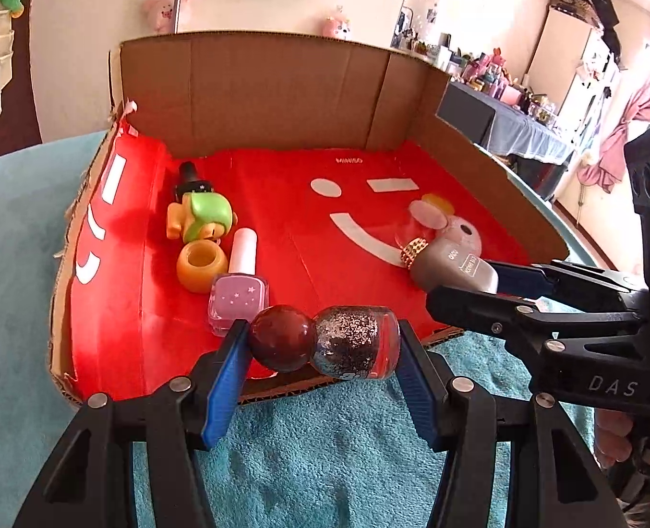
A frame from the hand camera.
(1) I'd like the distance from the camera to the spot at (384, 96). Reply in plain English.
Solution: Estimated at 30.8 centimetres.
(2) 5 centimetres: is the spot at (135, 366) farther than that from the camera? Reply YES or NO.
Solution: YES
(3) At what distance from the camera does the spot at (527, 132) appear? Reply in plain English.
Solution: Around 108.2 centimetres.
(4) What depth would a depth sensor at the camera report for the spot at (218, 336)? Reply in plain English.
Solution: Depth: 16.3 centimetres.
